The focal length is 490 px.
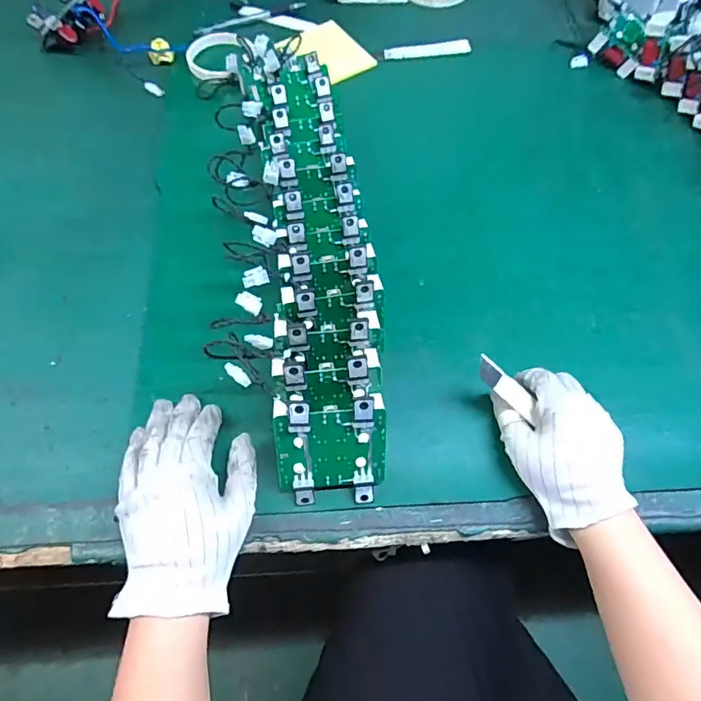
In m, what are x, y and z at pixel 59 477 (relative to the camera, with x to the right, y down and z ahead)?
(-0.241, 0.105, 0.409)

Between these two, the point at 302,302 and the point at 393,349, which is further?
the point at 393,349

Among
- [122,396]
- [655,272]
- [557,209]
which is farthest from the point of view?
[557,209]

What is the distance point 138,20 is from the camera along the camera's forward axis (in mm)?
700

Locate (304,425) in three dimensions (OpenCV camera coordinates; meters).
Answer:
(-0.034, 0.055, 0.364)

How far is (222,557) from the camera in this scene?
35.9cm

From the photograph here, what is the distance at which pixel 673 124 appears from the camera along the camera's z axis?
640mm

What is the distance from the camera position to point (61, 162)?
580 mm

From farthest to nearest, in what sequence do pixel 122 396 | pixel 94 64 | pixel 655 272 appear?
pixel 94 64 > pixel 655 272 > pixel 122 396

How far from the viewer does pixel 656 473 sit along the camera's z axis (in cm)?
43.1

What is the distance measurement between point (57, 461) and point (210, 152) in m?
0.372

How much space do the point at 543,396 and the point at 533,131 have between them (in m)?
0.426

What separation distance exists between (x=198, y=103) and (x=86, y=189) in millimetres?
178

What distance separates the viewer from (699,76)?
1.990 feet

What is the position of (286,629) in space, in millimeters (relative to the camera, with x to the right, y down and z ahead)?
(-130, 571, 1010)

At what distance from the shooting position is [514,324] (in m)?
0.494

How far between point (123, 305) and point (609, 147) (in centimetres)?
59.5

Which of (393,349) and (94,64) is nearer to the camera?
(393,349)

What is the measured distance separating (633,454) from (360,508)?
248mm

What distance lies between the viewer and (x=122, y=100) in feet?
2.048

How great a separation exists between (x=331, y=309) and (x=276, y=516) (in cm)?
17.4

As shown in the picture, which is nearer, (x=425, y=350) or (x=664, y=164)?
(x=425, y=350)

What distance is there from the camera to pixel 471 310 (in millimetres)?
502
